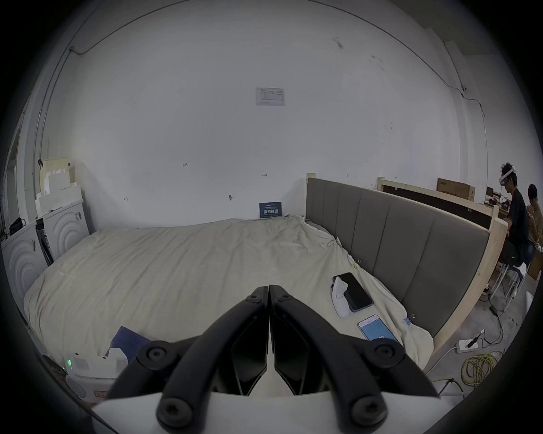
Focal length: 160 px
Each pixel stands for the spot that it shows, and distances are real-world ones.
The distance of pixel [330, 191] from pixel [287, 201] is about 51 cm.
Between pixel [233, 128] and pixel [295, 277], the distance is 107 cm.
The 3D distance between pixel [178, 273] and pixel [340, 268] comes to 64 cm.
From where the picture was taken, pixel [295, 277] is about 54 cm away.
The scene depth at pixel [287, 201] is 128 cm.
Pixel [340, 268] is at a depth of 56 cm.
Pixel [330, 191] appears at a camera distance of 81 cm.
